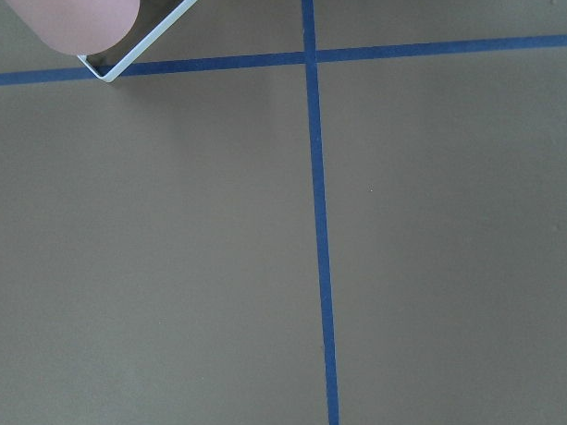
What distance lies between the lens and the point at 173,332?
381 millimetres

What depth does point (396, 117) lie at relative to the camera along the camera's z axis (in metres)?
0.365

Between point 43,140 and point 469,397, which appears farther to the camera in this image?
point 469,397

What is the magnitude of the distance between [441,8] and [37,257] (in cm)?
40.3

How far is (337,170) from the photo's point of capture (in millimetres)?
369

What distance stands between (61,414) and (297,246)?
0.861ft

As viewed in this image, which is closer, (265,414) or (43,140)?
(43,140)

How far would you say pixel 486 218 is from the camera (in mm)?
374

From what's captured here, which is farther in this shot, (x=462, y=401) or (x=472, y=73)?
(x=462, y=401)

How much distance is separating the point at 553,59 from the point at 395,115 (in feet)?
0.464

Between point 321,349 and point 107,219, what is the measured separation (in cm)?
21.9

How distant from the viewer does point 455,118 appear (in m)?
0.366

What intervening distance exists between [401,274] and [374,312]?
0.042 metres

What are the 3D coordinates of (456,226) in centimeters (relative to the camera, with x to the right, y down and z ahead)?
(15.1, 1.3, 37.4)

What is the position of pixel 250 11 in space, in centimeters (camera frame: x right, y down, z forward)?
(-2.7, -16.6, 35.6)

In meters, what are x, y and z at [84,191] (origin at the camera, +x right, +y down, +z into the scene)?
(-0.170, -0.018, 0.369)

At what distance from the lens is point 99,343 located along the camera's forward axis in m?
0.381

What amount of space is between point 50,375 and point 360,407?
28.0cm

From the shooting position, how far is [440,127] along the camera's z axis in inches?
14.42

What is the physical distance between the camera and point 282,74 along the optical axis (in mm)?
361

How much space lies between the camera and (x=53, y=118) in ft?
1.191
